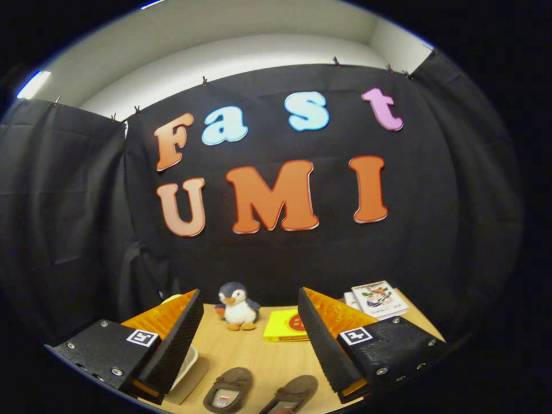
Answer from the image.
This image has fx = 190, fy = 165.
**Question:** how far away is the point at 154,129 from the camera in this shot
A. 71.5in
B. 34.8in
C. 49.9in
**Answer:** B.

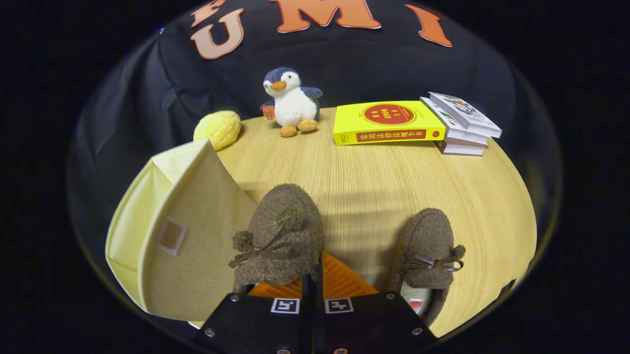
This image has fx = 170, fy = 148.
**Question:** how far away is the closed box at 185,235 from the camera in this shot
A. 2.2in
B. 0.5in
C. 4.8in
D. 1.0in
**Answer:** C.

